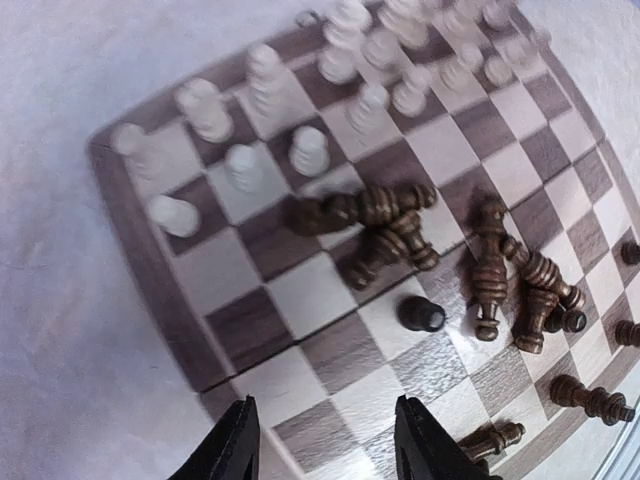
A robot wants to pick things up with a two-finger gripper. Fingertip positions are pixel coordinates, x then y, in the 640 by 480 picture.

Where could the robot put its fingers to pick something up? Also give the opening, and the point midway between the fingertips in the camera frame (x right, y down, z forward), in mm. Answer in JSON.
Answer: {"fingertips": [[237, 210], [251, 140]], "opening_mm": 32, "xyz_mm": [-34, -29, 151]}

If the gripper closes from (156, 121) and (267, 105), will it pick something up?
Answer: No

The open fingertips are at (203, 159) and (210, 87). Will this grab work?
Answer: Yes

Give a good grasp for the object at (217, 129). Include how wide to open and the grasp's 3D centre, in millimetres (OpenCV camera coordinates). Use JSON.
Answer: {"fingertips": [[185, 81], [246, 164]], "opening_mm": 56, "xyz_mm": [-49, -55, 150]}

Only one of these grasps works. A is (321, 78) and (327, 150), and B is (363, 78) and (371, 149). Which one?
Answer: B

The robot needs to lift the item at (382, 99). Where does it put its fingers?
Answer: [[338, 125], [392, 106]]

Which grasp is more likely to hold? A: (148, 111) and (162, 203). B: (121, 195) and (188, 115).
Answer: A

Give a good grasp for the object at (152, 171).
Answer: [[124, 158], [176, 158]]

